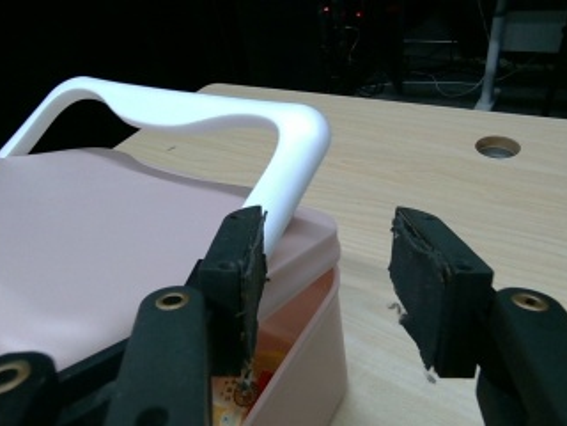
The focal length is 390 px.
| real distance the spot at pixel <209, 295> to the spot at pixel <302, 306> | 7.4in |
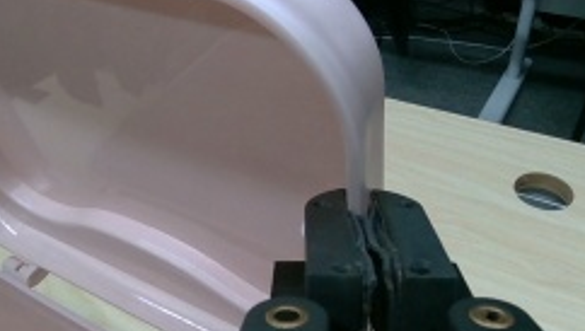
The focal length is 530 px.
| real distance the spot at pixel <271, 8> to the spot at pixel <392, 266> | 1.8in |
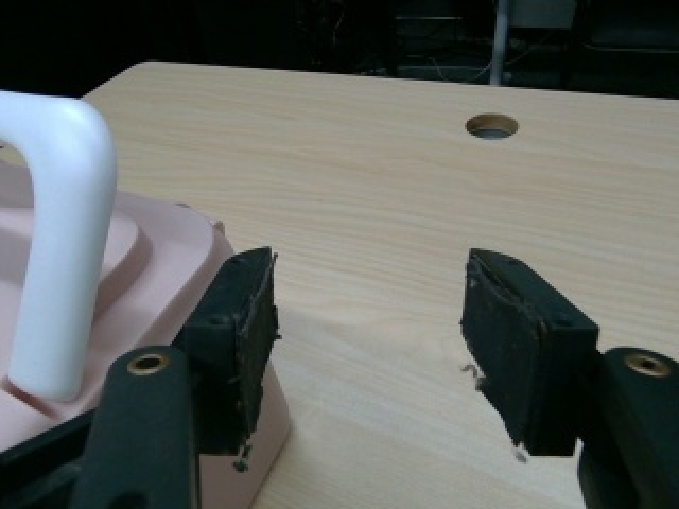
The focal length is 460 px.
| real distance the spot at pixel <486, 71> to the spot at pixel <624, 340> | 70.1in |
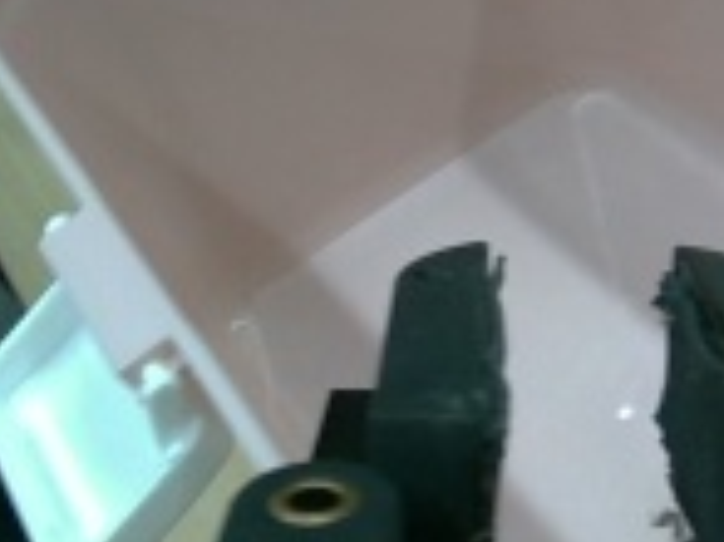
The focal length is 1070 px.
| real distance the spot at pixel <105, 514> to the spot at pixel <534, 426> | 5.3in |
